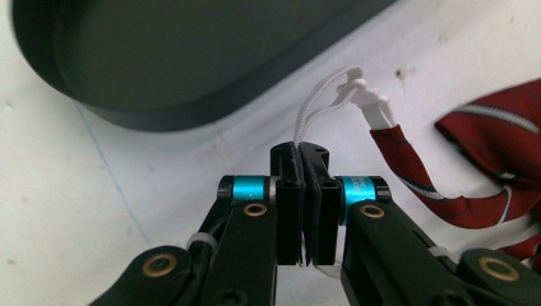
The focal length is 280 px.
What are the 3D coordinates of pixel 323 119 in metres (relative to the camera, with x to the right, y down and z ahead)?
(0.030, -0.019, 0.159)

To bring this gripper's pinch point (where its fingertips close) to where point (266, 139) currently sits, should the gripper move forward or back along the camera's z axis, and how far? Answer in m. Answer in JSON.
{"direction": "forward", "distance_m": 0.043}

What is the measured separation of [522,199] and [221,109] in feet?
0.53

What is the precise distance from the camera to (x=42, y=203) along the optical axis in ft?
0.48

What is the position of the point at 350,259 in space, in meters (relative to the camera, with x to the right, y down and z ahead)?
(0.022, 0.029, 0.075)

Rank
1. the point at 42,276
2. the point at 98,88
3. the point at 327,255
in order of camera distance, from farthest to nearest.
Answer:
1. the point at 98,88
2. the point at 42,276
3. the point at 327,255

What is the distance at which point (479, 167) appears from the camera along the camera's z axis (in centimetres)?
15.1

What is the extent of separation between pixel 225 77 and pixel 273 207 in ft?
0.37

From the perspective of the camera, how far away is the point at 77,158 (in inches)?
6.09

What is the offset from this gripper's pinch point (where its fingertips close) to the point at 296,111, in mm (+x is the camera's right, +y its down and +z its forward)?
(5, -32, 48)

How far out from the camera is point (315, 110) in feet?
0.53

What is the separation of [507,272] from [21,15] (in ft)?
0.73

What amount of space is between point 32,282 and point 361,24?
23.3 centimetres

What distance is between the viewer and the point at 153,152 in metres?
0.15

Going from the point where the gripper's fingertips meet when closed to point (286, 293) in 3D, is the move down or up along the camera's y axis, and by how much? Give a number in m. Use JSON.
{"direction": "down", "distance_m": 0.061}

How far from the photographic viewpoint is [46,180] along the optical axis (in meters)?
0.15

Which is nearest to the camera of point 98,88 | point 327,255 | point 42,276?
point 327,255

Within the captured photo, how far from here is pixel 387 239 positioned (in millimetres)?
61

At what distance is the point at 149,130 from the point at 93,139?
0.03 metres

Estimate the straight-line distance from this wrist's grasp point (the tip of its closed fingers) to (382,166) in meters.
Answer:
0.06

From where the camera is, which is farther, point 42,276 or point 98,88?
point 98,88

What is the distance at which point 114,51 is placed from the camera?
171mm

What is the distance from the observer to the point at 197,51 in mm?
171

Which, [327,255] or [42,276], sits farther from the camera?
[42,276]

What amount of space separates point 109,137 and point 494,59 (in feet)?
0.77

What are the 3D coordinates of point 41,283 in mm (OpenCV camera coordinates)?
(-114, 65, 137)
